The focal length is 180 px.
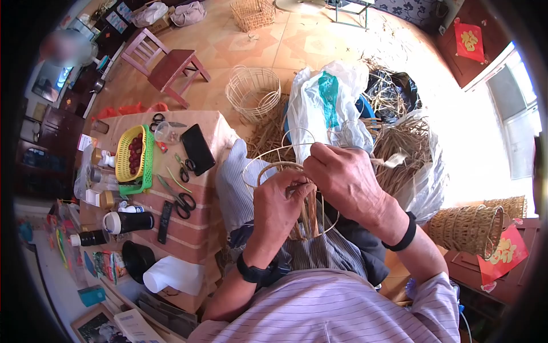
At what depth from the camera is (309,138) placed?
658mm

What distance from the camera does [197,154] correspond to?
502mm

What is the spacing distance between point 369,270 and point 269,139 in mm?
764

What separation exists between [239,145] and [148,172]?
0.34 m

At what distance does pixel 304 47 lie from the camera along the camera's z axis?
989 mm

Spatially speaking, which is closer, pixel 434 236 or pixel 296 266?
pixel 296 266

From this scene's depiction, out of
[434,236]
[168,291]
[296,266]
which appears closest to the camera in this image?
[296,266]

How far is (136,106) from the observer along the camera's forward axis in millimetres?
779

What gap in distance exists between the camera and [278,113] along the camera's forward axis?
0.93 m

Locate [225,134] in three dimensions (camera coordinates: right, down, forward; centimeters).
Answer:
(-17.7, -13.9, 56.0)

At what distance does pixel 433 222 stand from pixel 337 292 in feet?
3.19

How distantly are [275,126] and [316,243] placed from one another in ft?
2.27

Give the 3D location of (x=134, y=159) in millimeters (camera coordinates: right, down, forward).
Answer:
(-567, -63, 515)

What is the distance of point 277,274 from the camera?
0.29m

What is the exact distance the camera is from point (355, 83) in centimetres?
71.4

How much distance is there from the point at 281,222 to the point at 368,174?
0.15m

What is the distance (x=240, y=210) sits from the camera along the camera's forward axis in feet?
1.39

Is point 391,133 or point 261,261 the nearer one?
point 261,261

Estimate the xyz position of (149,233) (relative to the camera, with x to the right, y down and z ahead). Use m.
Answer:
(-0.474, 0.211, 0.488)

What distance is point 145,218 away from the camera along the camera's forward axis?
1.508ft

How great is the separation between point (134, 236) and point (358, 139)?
1035 millimetres

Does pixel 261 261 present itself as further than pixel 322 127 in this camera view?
No

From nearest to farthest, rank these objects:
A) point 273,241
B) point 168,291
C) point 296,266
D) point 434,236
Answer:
point 273,241
point 296,266
point 168,291
point 434,236
